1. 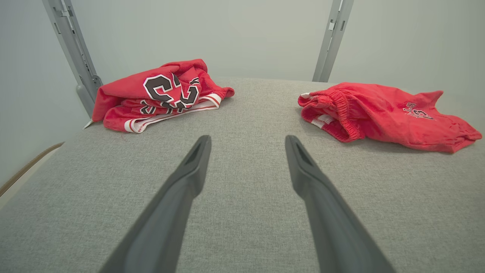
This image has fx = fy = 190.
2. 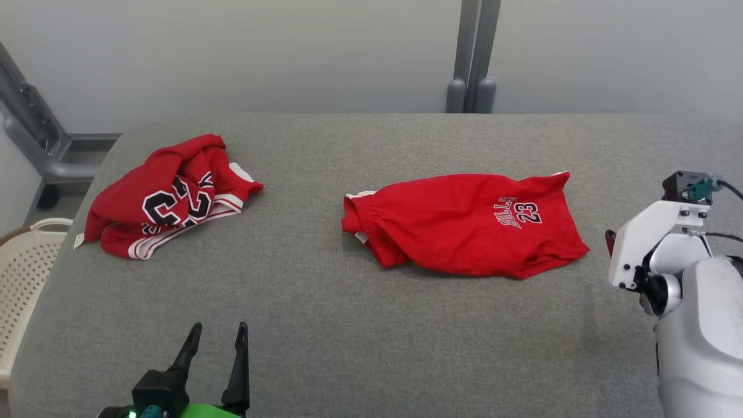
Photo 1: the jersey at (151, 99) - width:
0.085 metres.
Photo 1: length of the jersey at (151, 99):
0.223 metres.
